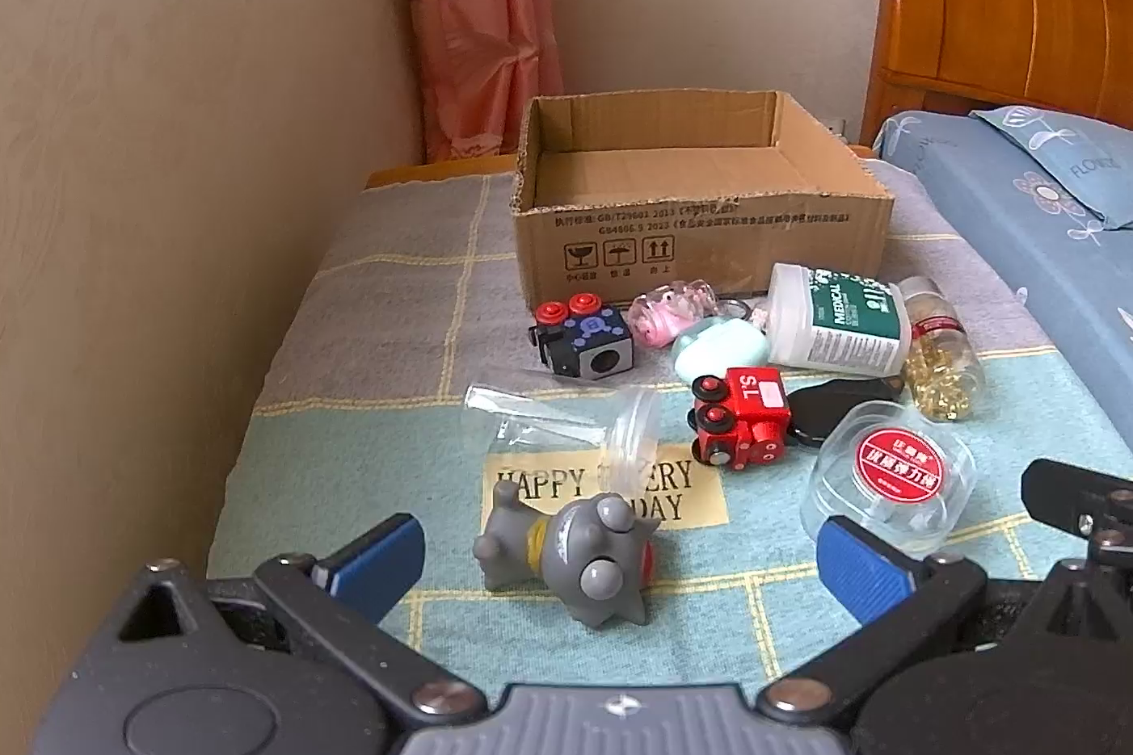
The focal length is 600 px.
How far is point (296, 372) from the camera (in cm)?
35.3
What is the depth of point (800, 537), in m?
0.274
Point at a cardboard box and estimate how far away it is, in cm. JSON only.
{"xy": [684, 212], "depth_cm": 35.5}
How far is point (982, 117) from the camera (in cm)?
101.5
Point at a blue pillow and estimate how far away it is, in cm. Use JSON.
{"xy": [1120, 172], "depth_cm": 77.7}
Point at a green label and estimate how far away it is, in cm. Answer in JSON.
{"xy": [846, 304], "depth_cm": 33.6}
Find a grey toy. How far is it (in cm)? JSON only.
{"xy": [590, 551], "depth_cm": 23.0}
